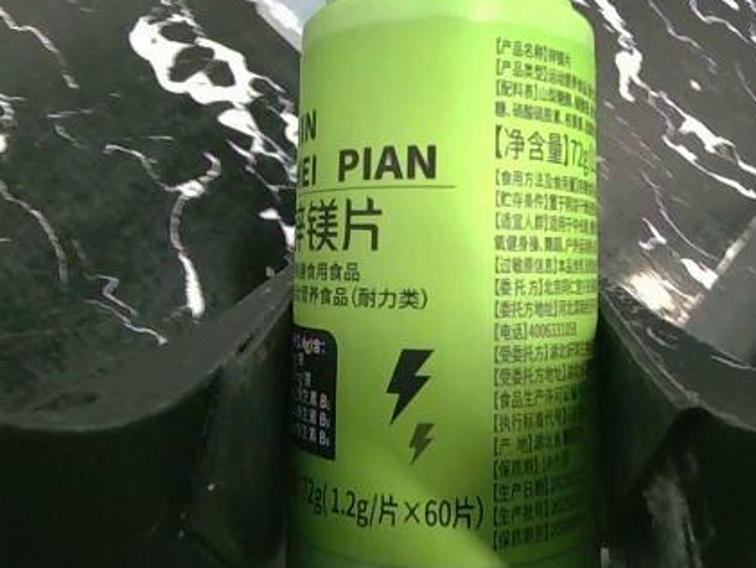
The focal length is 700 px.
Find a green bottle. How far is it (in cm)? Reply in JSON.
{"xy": [448, 205], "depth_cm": 9.3}
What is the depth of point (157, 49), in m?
0.23
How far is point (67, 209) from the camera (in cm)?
20.6
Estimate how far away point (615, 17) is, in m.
0.28
